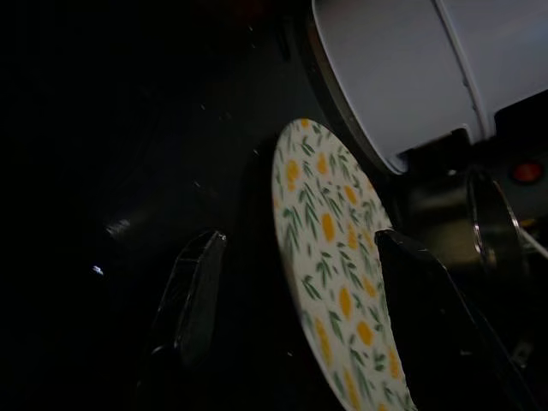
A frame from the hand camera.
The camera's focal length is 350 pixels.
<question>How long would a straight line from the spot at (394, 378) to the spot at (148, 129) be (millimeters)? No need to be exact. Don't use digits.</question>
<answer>One hundred ninety-two millimetres</answer>
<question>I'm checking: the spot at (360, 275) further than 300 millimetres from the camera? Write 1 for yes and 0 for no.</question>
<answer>0</answer>
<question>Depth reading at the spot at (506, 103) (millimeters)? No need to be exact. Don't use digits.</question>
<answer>Three hundred twenty-nine millimetres</answer>
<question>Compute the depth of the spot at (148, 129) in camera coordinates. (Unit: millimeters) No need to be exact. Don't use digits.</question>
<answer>One hundred twenty-seven millimetres</answer>
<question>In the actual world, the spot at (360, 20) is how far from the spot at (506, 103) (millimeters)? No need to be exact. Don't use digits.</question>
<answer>One hundred sixty millimetres</answer>
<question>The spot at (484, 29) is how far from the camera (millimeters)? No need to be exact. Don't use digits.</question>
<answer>Two hundred ninety-four millimetres</answer>
